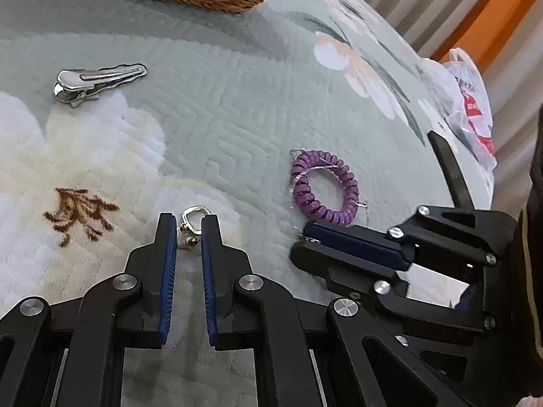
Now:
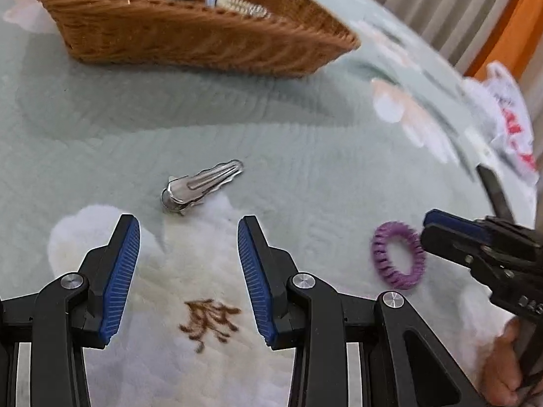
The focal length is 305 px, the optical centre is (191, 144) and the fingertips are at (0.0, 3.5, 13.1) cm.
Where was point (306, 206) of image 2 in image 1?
[216, 119]
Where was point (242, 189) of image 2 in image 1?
[143, 91]
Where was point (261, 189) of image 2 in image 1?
[165, 95]
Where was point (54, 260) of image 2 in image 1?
out of view
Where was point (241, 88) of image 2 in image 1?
[165, 11]
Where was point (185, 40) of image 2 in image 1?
out of view
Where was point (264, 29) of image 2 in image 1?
out of view
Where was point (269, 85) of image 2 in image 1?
[197, 14]
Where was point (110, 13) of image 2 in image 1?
out of view
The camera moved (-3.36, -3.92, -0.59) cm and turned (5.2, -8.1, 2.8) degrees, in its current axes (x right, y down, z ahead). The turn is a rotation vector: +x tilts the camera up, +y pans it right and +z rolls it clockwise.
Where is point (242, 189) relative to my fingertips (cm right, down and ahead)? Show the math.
Same point in image 1: (143, 91)
Lens distortion: small
Without the rotation = (143, 91) rotated by (-5.2, 8.1, -2.8) degrees = (185, 121)
Disparity in y = 121 - 189 = -68 px
Pixels from centre = 121 - 144 = -23 px
Depth = (focal length * move down - pixels from centre * move ahead) / disparity = (305 * (-3.92) - (-23) * (-0.59)) / (-68) = (-1195.6 - 13.57) / (-68) = -1209.17 / (-68) = 17.8 cm
Right of the camera = (x - centre x) * depth / focal length = (242 - 191) * 17.8 / 305 = 3.0 cm
Down from the camera = (y - centre y) * depth / focal length = (189 - 144) * 17.8 / 305 = 2.6 cm
Offset = (right, down, depth) - fingertips = (3.0, 2.6, 17.8) - (0.0, 3.5, 13.1) = (3.0, -0.9, 4.7) cm
Between the fingers? no
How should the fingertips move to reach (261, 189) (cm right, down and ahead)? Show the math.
Same point in image 1: (165, 95)
Lens distortion: small
Without the rotation = (165, 95) rotated by (-5.2, 8.1, -2.8) degrees = (207, 123)
Disparity in y = 123 - 189 = -66 px
Pixels from centre = 123 - 144 = -21 px
Depth = (focal length * move down - pixels from centre * move ahead) / disparity = (305 * (-3.92) - (-21) * (-0.59)) / (-66) = (-1195.6 - 12.39) / (-66) = -1207.99 / (-66) = 18.3 cm
Right of the camera ≈ 4.4 cm
Down from the camera ≈ 2.8 cm
Offset = (right, down, depth) - fingertips = (4.4, 2.8, 18.3) - (0.0, 3.5, 13.1) = (4.4, -0.7, 5.2) cm
Between the fingers? no
